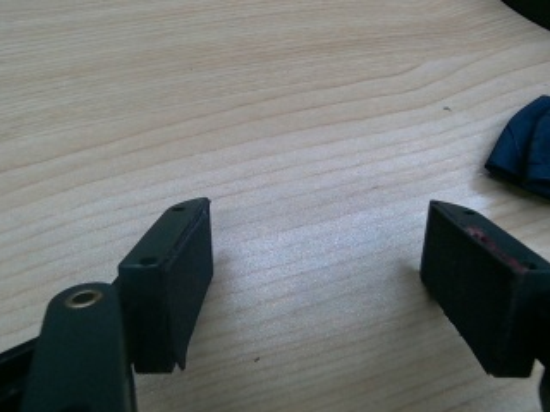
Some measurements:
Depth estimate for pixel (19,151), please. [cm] 13.0 centimetres.
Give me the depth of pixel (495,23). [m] 0.164 metres.
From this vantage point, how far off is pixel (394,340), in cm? 9.8 centimetres.
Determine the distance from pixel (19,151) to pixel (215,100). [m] 0.070 metres.
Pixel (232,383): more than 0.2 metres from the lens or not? No.
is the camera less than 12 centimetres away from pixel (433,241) Yes.
